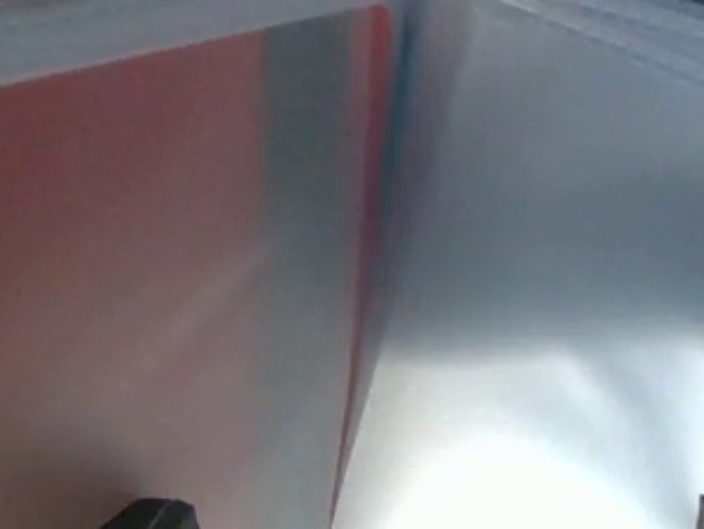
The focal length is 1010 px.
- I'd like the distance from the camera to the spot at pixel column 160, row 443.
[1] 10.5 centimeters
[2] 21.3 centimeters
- [1] 10.5 centimeters
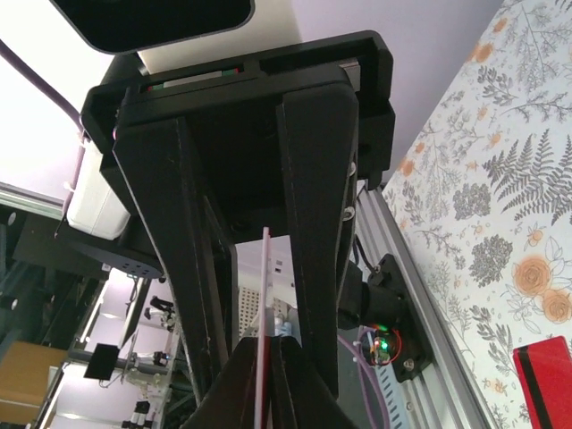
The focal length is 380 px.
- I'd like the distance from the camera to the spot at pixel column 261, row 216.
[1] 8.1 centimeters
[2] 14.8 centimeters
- [2] 14.8 centimeters
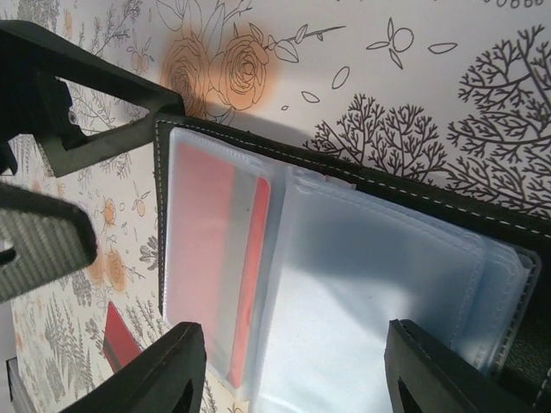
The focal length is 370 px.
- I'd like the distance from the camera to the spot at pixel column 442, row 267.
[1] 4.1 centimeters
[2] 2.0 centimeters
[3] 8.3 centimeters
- [3] 8.3 centimeters
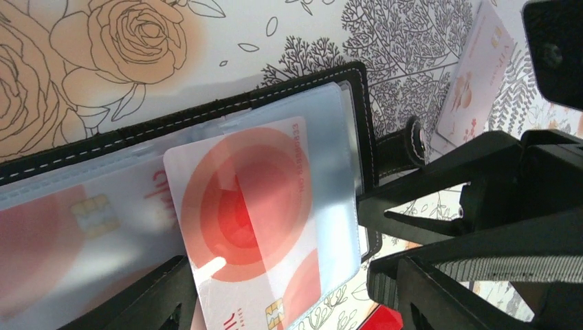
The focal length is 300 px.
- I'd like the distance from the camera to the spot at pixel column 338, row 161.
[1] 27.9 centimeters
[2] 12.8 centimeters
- [2] 12.8 centimeters
